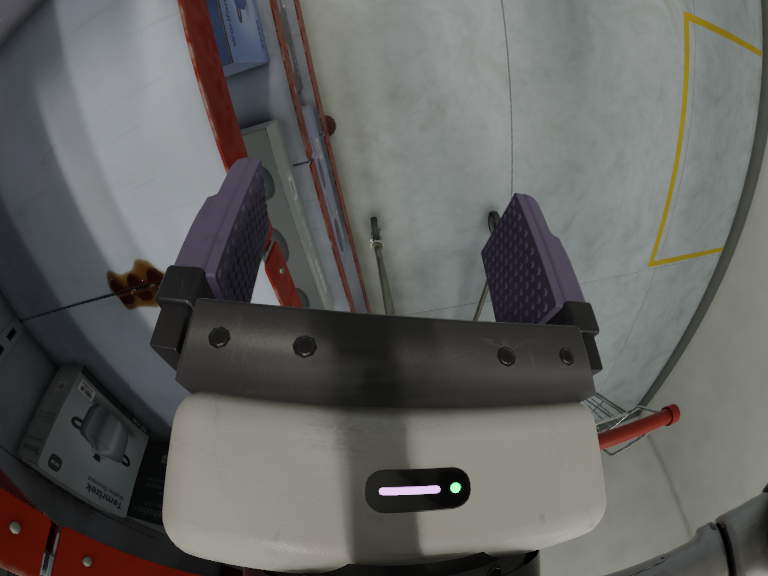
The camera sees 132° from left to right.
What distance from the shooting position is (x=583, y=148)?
1089 millimetres

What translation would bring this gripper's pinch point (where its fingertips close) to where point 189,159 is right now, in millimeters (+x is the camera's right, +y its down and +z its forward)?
(-197, -98, 150)

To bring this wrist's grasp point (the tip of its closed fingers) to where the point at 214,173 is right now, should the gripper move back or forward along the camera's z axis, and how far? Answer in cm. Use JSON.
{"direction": "forward", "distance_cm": 16.3}

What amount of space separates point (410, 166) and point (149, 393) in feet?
3.448

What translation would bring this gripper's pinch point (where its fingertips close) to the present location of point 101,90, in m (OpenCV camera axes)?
(-0.294, -0.174, 0.084)

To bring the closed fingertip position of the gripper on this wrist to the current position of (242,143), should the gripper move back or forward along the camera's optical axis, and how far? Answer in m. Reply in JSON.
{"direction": "forward", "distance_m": 0.192}

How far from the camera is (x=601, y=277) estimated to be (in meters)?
1.511

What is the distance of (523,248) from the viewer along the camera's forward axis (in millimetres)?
110

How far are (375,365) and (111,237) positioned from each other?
434 mm

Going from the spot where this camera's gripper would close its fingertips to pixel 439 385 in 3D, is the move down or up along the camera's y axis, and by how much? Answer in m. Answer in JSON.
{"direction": "down", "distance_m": 0.051}

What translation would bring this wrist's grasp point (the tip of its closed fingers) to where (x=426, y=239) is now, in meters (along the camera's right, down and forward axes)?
(0.171, -0.165, 1.199)

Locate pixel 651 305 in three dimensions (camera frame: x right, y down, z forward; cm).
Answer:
(176.1, 11.5, 169.0)

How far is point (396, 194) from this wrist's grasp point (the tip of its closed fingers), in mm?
1118

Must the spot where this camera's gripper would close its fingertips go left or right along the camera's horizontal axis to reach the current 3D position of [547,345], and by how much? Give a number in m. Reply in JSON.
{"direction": "right", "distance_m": 0.038}

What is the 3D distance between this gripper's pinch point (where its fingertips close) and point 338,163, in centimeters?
107.7

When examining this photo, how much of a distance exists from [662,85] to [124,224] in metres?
1.800

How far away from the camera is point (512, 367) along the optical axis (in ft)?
0.222

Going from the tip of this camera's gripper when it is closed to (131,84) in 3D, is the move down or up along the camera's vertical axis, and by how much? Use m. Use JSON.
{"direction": "up", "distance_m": 0.170}

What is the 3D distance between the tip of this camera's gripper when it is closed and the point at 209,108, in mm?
241

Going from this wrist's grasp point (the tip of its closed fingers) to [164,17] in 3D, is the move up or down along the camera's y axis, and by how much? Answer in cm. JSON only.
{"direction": "up", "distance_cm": 21.7}
